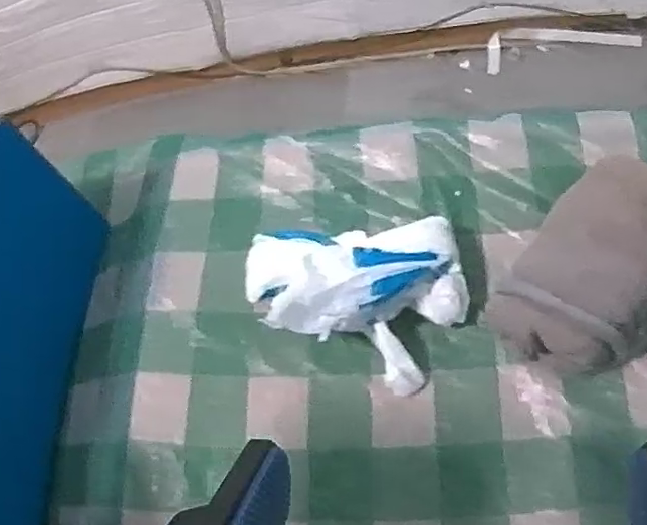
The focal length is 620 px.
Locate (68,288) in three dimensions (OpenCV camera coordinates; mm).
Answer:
(-152, 13, 346)

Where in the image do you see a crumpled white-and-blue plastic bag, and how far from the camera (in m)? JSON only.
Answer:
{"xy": [359, 284], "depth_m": 0.262}

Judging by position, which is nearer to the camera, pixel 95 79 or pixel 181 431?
pixel 181 431

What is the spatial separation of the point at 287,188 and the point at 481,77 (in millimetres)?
605

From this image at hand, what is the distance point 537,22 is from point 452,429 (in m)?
0.756

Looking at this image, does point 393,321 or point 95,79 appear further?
point 95,79

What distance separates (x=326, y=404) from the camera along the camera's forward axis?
29.1cm

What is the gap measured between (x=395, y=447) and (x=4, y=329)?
0.681ft

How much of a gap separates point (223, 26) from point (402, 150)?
0.709 metres

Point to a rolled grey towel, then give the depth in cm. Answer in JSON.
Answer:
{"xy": [600, 273], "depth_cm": 22.5}

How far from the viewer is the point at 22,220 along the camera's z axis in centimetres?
31.0

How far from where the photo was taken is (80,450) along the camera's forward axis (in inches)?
12.20

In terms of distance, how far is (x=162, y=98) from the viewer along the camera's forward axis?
3.428 ft

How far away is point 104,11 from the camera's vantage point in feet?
3.007

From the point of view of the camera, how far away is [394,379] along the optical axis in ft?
0.907

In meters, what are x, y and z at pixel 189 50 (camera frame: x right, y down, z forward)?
(-0.235, -0.349, 0.982)

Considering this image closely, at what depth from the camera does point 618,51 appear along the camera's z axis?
802 millimetres

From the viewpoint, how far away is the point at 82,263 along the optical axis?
35.9 cm

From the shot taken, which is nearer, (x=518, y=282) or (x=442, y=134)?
(x=518, y=282)
